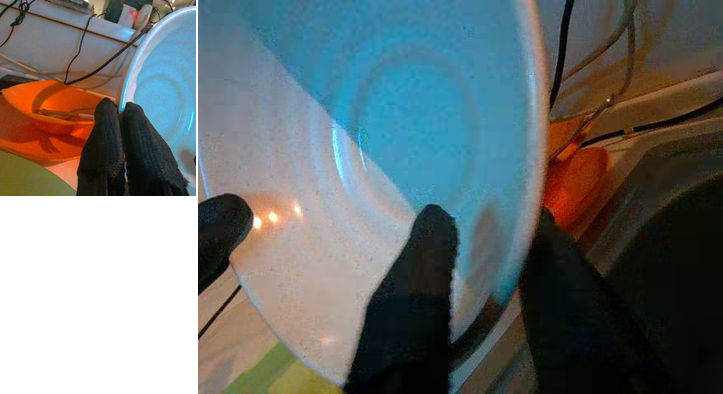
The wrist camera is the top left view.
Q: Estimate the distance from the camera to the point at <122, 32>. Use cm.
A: It's 43.5 cm away.
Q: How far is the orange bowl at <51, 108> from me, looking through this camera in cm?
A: 36.9 cm or so.
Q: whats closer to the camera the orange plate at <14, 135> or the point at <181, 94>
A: It's the point at <181, 94>.
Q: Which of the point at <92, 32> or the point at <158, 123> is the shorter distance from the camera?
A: That would be the point at <158, 123>.
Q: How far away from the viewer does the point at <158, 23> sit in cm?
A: About 9.1 cm.
